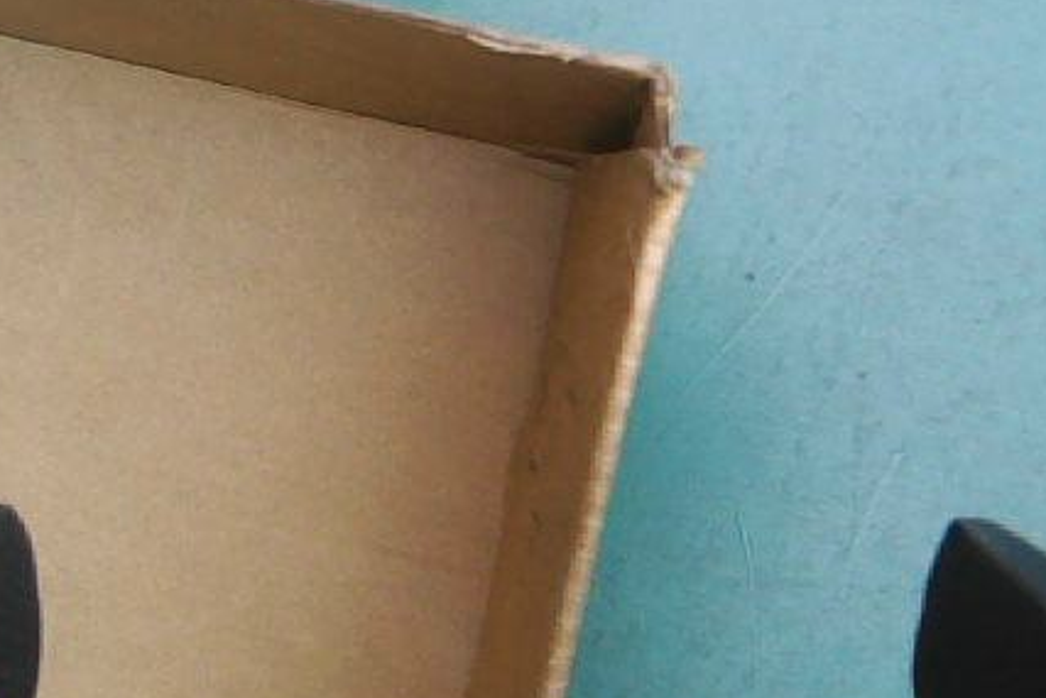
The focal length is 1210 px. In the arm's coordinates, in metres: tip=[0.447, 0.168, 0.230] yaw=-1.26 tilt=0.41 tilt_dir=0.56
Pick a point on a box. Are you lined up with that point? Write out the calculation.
Box: pixel (255, 280)
Where the gripper would land: (532, 465)
Offset right in the picture ≈ -0.062 m
Offset up in the picture ≈ 0.036 m
Picture right, in the arm's axes = (cos(yaw), sin(yaw)) = (cos(-1.26), sin(-1.26)) = (0.306, -0.952)
Picture up, in the arm's axes = (-sin(yaw), cos(yaw)) = (0.952, 0.306)
Move = offset right × picture right + offset up × picture up = -0.062 × (0.306, -0.952) + 0.036 × (0.952, 0.306) = (0.015, 0.070) m
New position = tip + move = (0.447, 0.168) + (0.015, 0.070) = (0.462, 0.238) m
Length of the move = √(0.015² + 0.070²) = 0.072 m
Lined up (within 0.02 m)? 0.072 ≥ 0.02, so no
